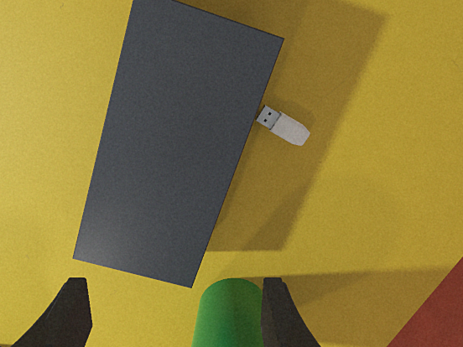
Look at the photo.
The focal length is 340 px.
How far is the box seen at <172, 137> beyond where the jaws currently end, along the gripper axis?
The box seen at <172, 137> is 3.8 in ahead.
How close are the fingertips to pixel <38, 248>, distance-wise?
The gap is 7.8 in.
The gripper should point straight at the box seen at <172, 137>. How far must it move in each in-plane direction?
Jog 0.4 in to the left and 1.1 in up.
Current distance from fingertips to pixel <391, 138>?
About 7.9 in from pixel <391, 138>.
